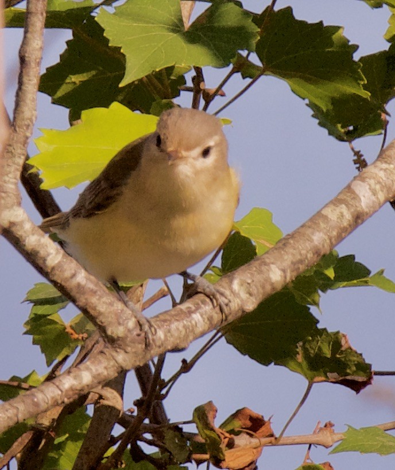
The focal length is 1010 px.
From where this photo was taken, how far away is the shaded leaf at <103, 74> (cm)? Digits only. 38.4
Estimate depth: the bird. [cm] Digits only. 36.2
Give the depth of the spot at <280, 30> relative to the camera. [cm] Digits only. 35.9
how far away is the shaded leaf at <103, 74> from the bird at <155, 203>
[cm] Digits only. 5.8
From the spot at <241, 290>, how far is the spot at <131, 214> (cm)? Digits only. 5.5
